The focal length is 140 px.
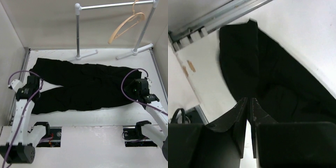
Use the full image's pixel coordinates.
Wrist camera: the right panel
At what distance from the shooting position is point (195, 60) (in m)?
0.315

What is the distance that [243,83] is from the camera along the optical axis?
30.4 centimetres

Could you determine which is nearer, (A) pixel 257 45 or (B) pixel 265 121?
(B) pixel 265 121

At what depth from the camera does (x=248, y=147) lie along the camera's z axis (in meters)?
0.327

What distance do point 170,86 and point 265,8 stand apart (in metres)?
0.278

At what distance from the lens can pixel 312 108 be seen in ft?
0.978

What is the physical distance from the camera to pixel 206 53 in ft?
1.024

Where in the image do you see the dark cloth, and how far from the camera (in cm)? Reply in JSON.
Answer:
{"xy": [283, 87], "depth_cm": 30.0}

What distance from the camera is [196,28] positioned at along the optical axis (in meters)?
0.326

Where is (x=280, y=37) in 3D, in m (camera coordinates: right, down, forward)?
(0.062, -0.102, 0.299)

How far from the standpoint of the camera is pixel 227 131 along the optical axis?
0.061 m

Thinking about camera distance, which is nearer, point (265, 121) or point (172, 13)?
point (265, 121)

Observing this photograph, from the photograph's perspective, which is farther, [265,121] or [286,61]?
[286,61]

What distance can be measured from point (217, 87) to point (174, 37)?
0.160 meters

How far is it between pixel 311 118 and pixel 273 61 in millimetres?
153

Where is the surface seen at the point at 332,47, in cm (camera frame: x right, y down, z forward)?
(17.8, -8.2, 29.6)

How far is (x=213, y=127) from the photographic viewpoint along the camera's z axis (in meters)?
0.070

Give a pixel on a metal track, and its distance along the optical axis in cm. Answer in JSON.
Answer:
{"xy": [220, 16], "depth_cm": 31.8}
